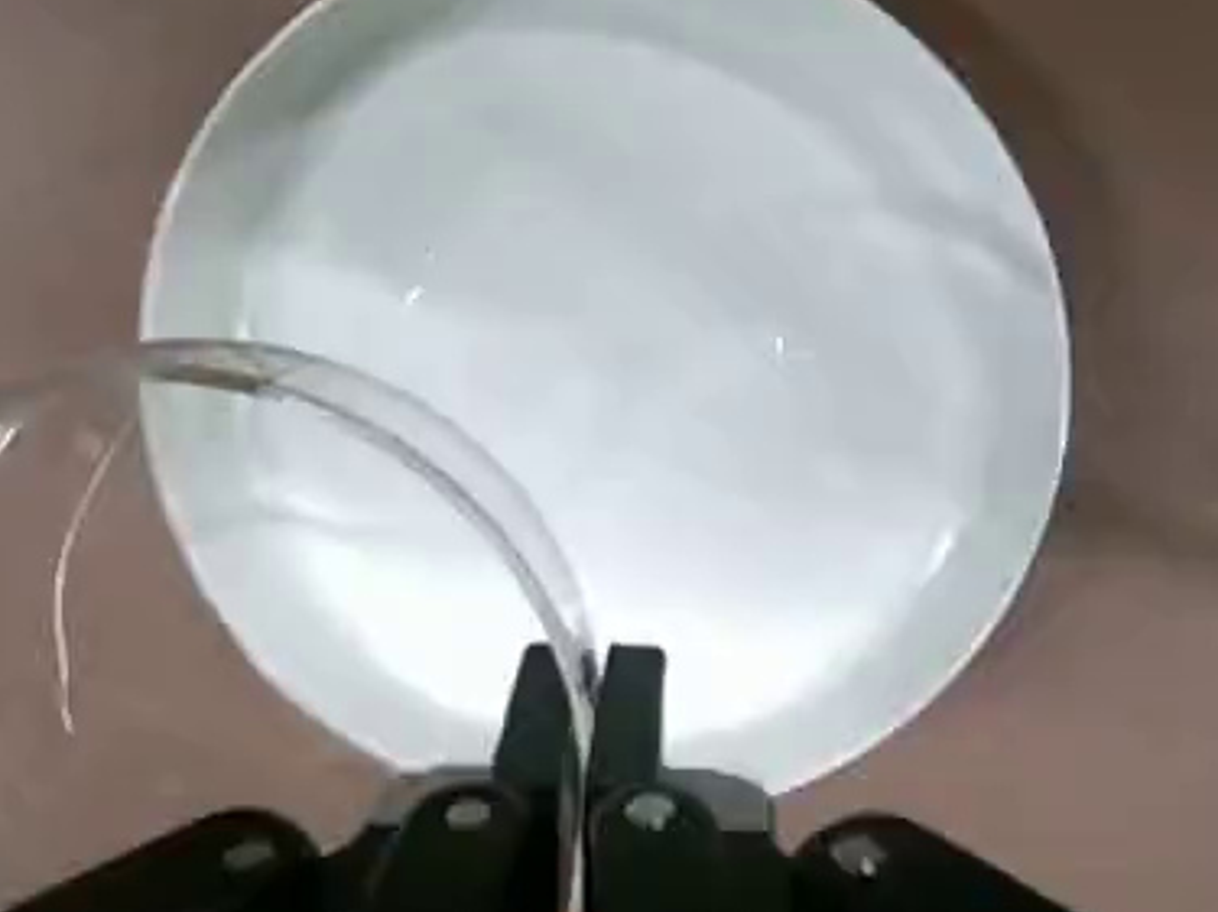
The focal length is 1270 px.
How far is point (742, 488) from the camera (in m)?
0.266
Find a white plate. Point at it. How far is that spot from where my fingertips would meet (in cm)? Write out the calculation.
Where the fingertips would meet: at (598, 712), depth ≈ 15.6 cm
White plate: at (605, 180), depth ≈ 25.8 cm
Ahead = object depth - fingertip depth = 25.8 - 15.6 = 10.2 cm
Right of the fingertips ≈ -0.4 cm
Down from the fingertips ≈ -7.6 cm
Distance = √(ahead² + right² + down²) = √(10.2² + (-0.4)² + (-7.6)²) = 12.7 cm
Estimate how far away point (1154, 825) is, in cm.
27.5
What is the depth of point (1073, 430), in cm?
26.1
